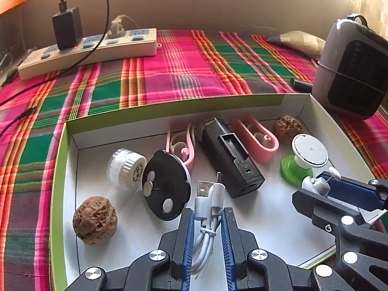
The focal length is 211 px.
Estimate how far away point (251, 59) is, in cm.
32.3
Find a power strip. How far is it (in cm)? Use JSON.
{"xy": [87, 50], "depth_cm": 25.1}
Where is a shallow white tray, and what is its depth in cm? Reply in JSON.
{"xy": [322, 119], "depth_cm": 19.2}
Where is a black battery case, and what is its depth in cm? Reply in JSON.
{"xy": [232, 159], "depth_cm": 15.1}
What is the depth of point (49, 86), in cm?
22.8
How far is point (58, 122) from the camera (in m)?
0.185
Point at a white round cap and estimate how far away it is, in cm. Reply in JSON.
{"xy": [126, 163], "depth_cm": 13.0}
